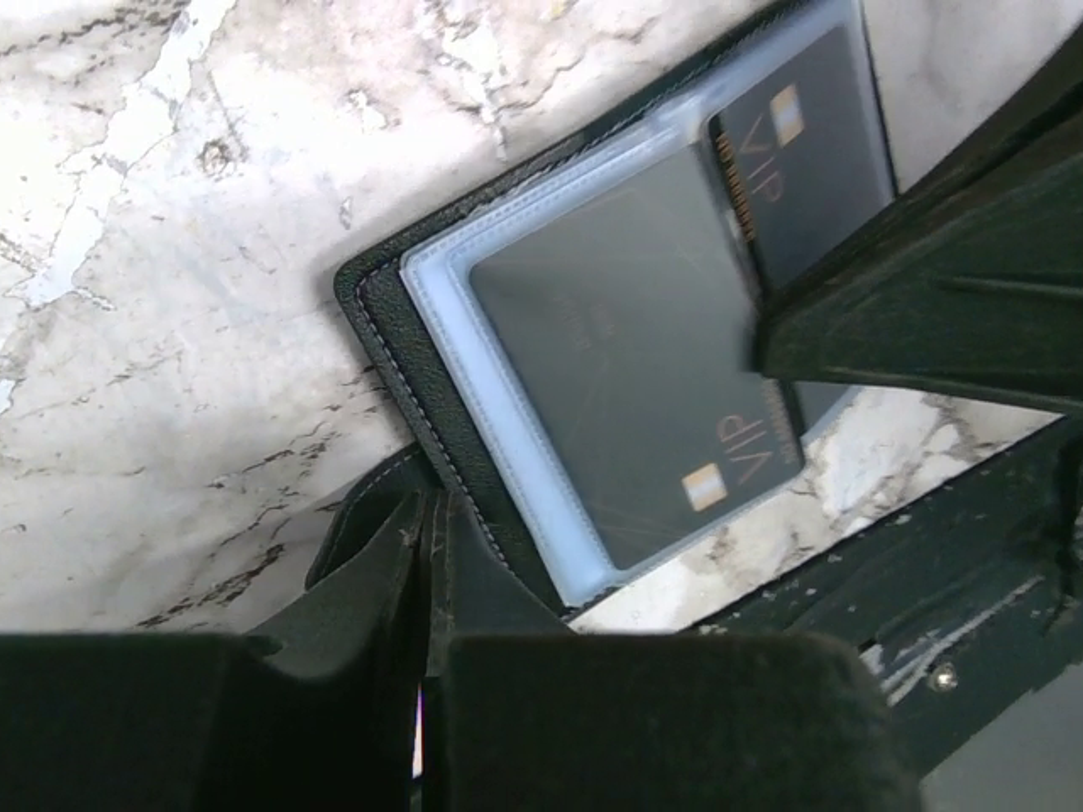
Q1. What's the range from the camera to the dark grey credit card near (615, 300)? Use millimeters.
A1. Roughly 154 millimeters.

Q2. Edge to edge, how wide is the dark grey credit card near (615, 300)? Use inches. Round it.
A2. Roughly 2 inches.

